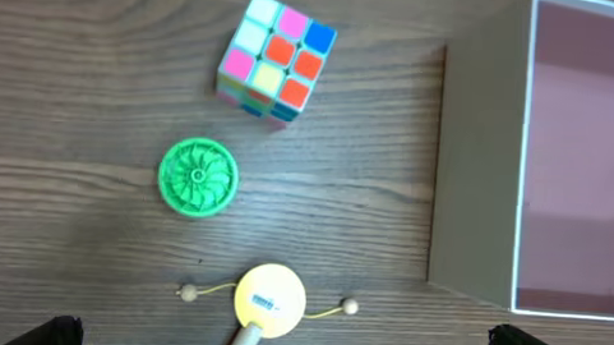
If you cut the photo in half but wanted to keep the green disc, which half would you throw away, left or right?
Right
Does a band rising from the image's bottom edge touch the colour cube located at [277, 51] before it touches the green disc?
No
